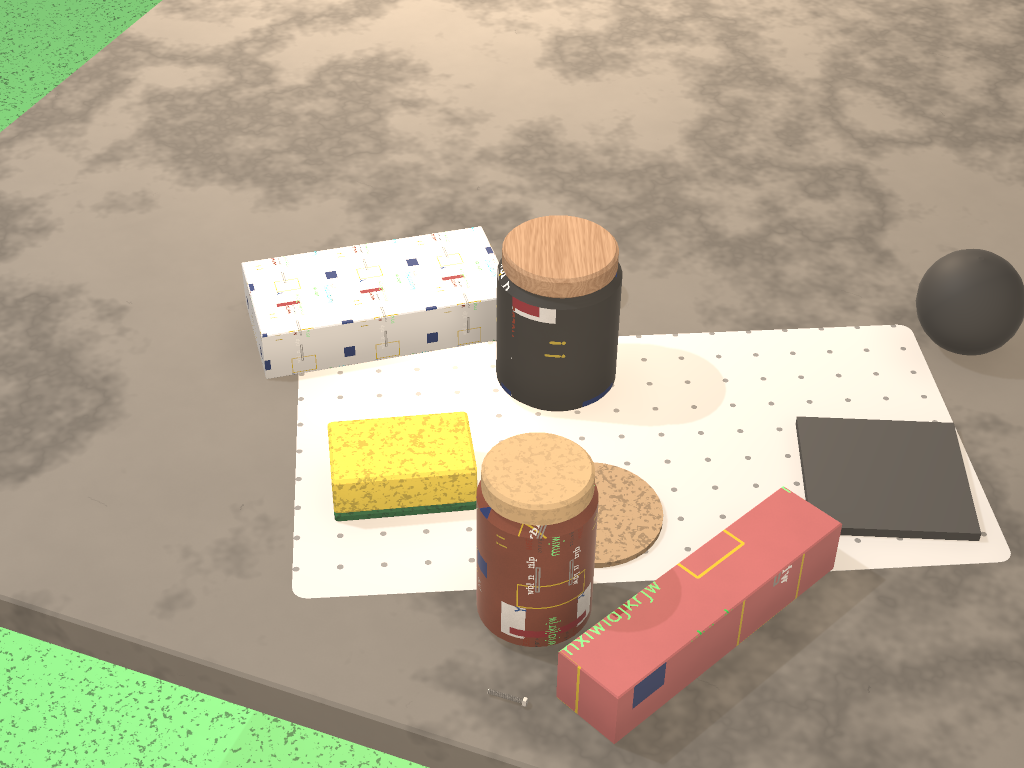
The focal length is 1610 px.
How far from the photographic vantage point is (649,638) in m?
0.852

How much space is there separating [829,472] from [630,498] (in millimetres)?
127

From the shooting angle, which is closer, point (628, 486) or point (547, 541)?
point (547, 541)

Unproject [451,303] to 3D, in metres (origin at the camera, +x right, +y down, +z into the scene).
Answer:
(-0.041, -0.054, 1.081)

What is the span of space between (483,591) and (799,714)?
7.19 inches

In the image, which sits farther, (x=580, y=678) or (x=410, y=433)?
(x=410, y=433)

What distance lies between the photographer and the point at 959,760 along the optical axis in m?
0.841

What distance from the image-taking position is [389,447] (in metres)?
0.973

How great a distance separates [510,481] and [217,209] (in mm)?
488

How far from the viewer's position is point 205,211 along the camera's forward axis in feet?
4.030

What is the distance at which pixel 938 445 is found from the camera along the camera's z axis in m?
1.021

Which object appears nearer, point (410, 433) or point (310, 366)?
point (410, 433)

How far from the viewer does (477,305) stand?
3.559 ft

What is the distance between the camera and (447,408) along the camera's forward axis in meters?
1.053

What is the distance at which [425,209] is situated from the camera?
4.049ft

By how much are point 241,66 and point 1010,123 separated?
659 mm

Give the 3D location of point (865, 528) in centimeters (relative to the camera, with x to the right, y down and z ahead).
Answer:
(21.2, 8.7, 96.3)
